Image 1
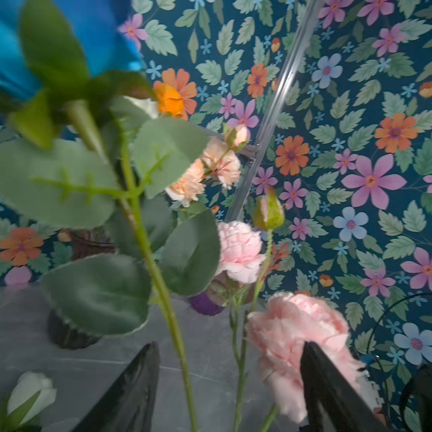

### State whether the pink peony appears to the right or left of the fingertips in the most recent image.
Right.

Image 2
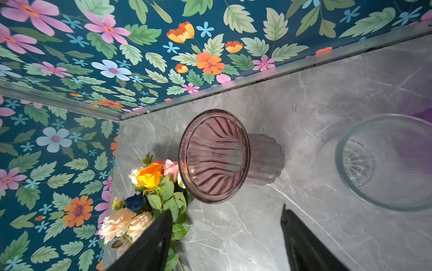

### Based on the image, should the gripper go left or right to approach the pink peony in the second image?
Left.

